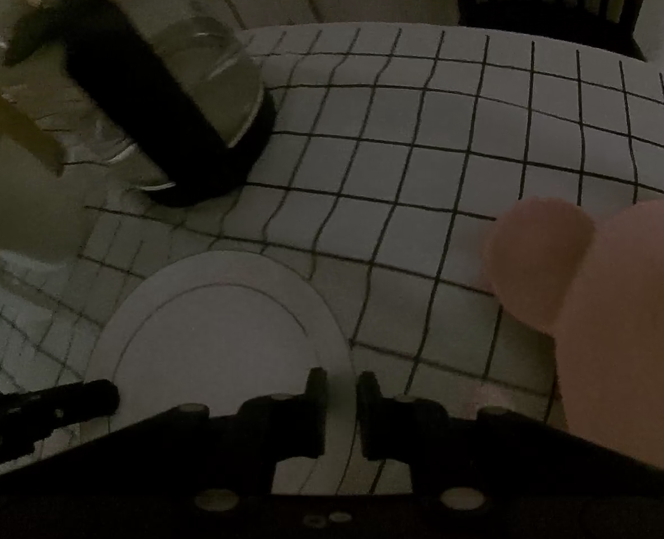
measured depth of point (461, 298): 8.8 inches.
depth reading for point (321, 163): 11.2 inches.
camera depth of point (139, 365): 7.4 inches.
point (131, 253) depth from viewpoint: 12.1 inches.
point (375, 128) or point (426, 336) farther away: Point (375, 128).
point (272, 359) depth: 6.6 inches.
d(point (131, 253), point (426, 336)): 9.2 inches.
